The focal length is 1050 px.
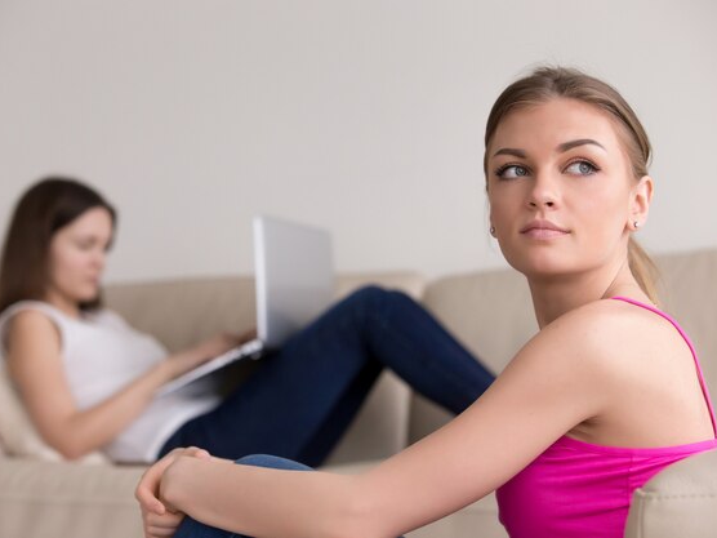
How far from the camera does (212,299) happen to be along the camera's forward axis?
293 cm

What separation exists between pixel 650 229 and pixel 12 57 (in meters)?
2.31

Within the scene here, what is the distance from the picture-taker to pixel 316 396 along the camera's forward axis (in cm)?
226

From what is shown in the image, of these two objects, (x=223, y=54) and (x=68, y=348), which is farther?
(x=223, y=54)

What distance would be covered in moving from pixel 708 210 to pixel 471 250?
65cm

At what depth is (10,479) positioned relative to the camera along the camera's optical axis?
6.64ft

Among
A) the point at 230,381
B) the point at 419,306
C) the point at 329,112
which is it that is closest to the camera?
the point at 419,306

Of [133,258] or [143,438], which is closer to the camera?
[143,438]

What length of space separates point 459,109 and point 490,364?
0.85m

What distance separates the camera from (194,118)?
11.2ft

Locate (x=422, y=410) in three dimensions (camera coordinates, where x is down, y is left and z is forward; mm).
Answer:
(346, -156, 2570)

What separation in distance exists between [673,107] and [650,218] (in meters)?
0.29

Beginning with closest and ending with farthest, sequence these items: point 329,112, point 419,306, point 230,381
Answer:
point 419,306
point 230,381
point 329,112

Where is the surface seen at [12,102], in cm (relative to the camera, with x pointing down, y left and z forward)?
(-59, 122, 370)

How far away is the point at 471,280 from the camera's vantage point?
105 inches

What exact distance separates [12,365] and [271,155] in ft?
3.88

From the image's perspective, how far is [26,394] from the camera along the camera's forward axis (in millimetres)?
2317

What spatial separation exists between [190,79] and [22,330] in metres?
1.29

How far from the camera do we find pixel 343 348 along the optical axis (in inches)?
88.3

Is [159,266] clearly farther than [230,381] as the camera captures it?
Yes

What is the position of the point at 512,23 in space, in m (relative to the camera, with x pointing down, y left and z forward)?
(-0.68, -0.43, 2.92)

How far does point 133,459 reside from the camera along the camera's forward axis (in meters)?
2.43

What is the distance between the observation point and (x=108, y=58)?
356cm
